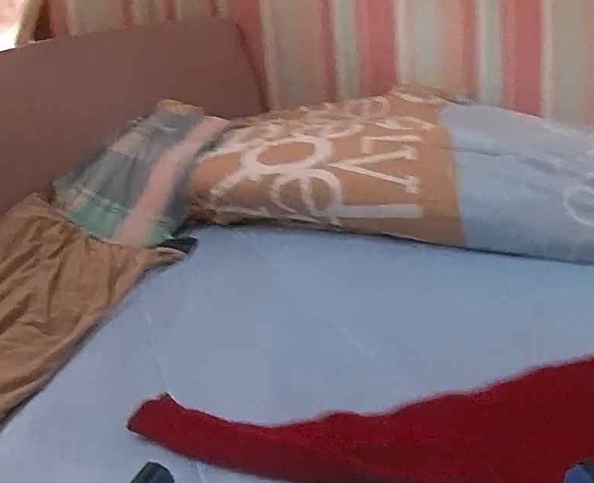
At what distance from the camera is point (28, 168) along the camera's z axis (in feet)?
3.053

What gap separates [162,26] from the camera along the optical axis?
1.407 meters

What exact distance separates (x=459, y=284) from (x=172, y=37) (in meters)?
1.261

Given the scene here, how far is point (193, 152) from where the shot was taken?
1.099m

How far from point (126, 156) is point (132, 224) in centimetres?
21.6

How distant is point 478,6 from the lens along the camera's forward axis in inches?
56.99

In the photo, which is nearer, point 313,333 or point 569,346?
point 569,346

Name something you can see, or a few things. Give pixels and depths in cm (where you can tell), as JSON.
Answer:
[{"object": "red shirt", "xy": [558, 474]}, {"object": "blue bed", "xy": [290, 359], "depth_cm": 58.4}]

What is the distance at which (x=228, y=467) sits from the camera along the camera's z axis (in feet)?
1.384

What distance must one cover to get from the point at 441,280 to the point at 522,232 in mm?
180

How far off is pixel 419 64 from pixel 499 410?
1.471 m

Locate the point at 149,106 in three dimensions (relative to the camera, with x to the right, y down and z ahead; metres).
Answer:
(-0.442, -0.411, 1.324)

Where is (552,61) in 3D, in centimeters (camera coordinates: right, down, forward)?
(86.6, -68.1, 141.6)

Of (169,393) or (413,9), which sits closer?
(169,393)

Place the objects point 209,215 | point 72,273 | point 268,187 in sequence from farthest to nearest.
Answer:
1. point 209,215
2. point 268,187
3. point 72,273

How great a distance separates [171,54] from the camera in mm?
1432

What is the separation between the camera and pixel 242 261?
2.877 feet

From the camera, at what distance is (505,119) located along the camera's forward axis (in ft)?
3.519
